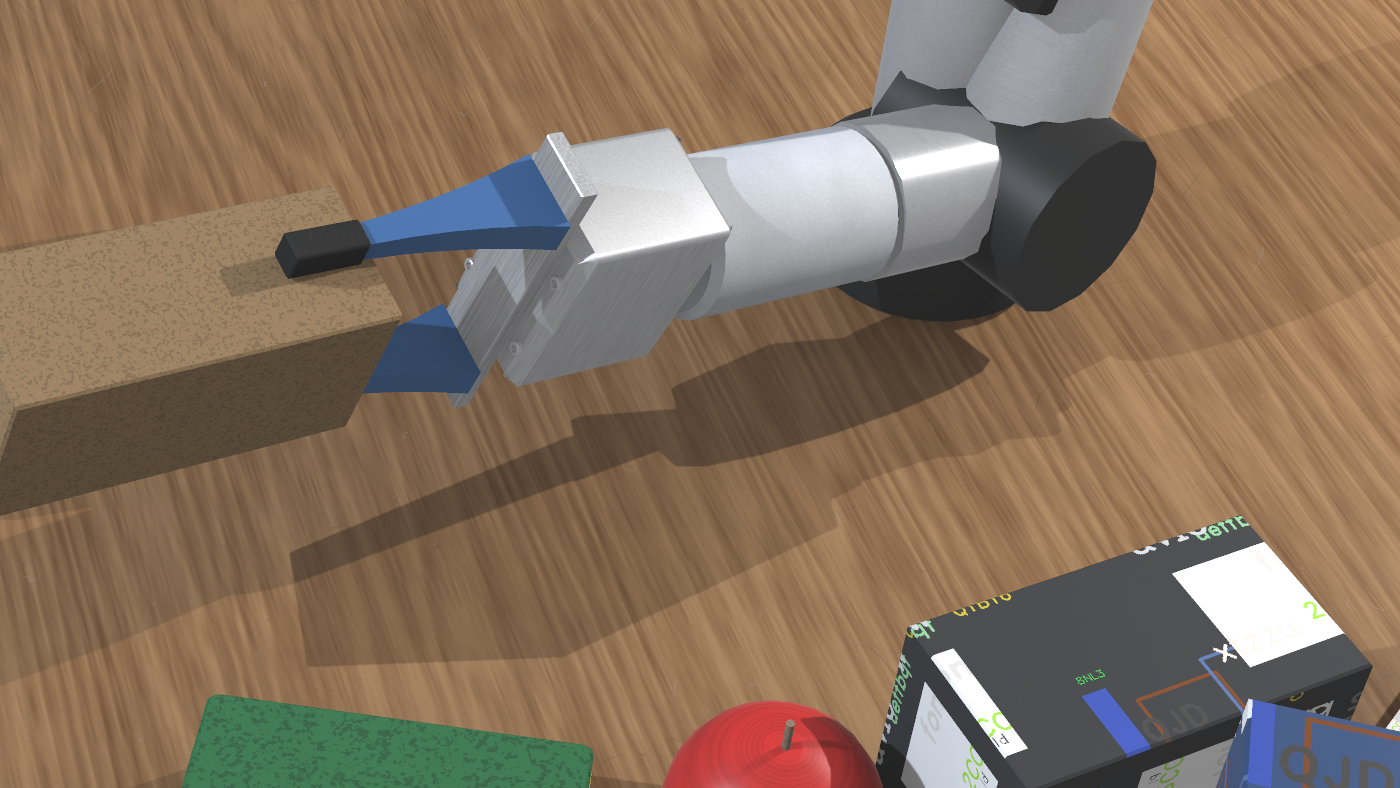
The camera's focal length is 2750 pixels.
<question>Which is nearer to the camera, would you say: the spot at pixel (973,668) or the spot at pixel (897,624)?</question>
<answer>the spot at pixel (973,668)</answer>
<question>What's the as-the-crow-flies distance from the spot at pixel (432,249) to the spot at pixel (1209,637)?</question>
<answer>24.5 centimetres</answer>
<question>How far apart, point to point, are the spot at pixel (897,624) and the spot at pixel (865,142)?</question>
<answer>15.6 centimetres</answer>
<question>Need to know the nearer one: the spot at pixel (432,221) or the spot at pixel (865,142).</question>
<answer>the spot at pixel (432,221)</answer>
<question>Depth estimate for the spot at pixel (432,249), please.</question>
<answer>77.6 centimetres</answer>
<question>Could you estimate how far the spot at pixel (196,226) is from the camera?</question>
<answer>75.2 centimetres</answer>
